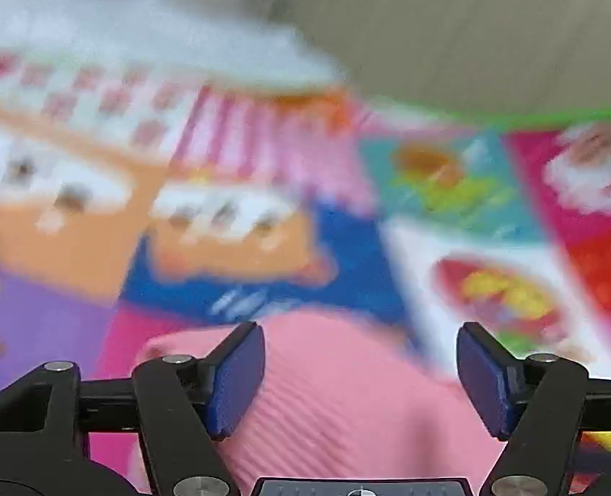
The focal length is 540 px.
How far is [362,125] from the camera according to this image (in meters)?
0.67

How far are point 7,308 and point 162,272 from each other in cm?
9.9

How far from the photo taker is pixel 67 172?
358 millimetres

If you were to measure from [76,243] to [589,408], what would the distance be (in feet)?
0.94

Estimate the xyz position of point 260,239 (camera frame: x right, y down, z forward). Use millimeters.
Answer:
(-32, -6, 375)

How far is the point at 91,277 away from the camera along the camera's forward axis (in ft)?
0.92

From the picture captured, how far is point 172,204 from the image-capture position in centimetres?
37.8

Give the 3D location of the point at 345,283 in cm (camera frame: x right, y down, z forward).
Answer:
(2.7, 2.4, 36.5)

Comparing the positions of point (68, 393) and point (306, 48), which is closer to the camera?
point (68, 393)

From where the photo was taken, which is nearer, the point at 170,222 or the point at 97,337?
the point at 97,337

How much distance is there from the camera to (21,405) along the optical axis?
8.4 cm

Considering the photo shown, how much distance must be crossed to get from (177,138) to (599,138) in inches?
17.62

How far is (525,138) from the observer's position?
0.60m

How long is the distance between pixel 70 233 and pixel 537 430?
293 millimetres

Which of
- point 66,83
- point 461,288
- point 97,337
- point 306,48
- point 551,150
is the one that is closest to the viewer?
point 97,337

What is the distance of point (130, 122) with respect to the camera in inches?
18.34

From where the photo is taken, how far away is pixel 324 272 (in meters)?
0.37

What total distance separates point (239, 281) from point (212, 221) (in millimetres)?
67

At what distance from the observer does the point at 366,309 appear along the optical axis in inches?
13.61

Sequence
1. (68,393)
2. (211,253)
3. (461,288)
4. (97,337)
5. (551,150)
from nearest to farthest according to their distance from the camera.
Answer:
(68,393) → (97,337) → (211,253) → (461,288) → (551,150)

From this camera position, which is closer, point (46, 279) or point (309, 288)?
point (46, 279)

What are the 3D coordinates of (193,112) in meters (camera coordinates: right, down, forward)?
(-0.115, -0.135, 0.524)

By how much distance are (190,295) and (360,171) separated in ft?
0.98
